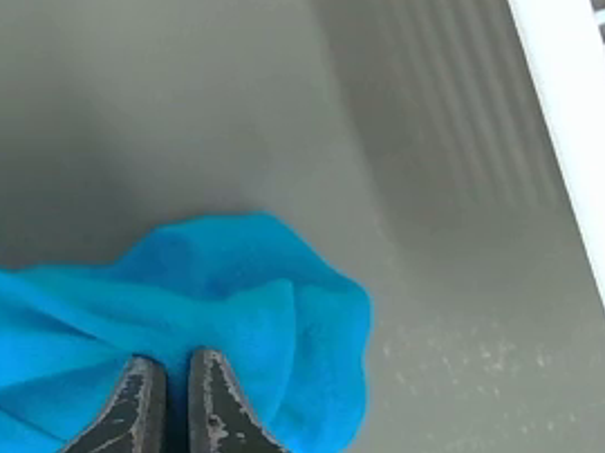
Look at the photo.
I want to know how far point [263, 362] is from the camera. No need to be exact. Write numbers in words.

Twenty centimetres.

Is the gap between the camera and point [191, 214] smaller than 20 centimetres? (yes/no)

No.

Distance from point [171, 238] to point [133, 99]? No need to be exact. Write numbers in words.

Five centimetres.

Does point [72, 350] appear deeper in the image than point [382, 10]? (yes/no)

No.

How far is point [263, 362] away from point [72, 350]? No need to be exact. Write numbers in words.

Five centimetres.

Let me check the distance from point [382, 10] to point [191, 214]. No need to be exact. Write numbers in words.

Eight centimetres.

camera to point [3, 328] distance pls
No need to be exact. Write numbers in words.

Twenty-one centimetres.

